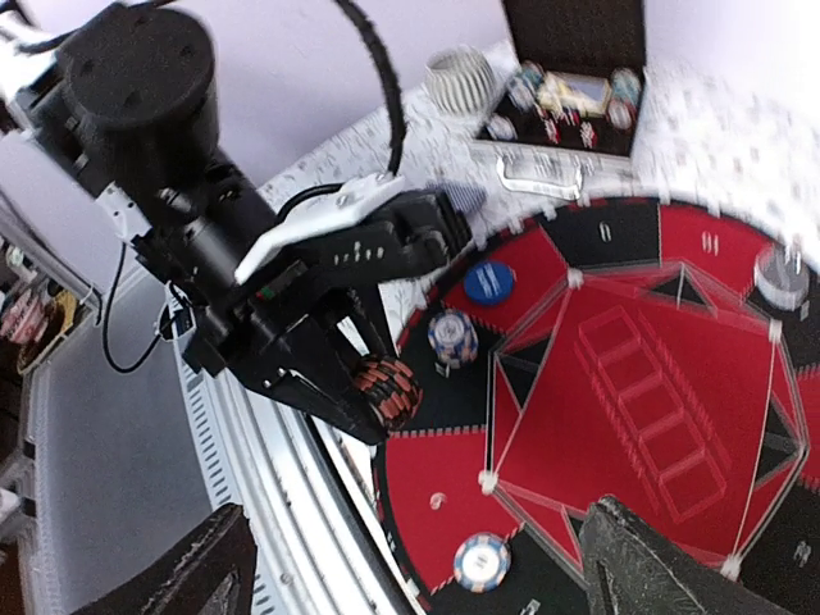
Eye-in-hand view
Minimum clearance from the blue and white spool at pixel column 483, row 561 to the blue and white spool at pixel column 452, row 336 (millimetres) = 149
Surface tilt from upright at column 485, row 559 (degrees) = 88
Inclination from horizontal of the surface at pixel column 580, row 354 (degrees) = 0
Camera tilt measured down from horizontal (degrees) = 52
